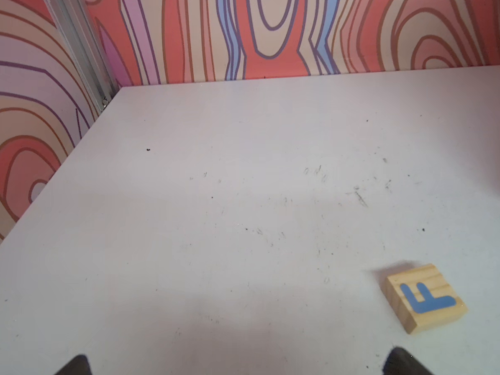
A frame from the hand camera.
(1) How wide is the block seen at x=427, y=305 where the fingers would close on it?
Solution: around 0.03 meters
(2) Camera-to-block seen at x=427, y=305 range?
Solution: around 0.15 meters
